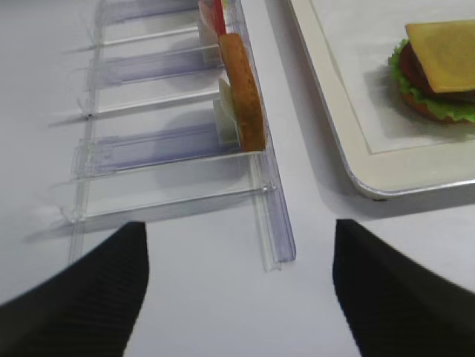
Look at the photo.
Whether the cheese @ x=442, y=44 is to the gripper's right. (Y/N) Y.
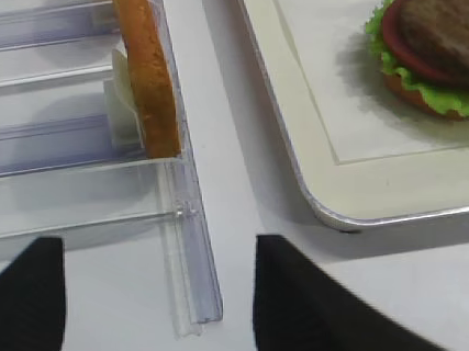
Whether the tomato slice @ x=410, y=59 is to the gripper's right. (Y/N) Y.
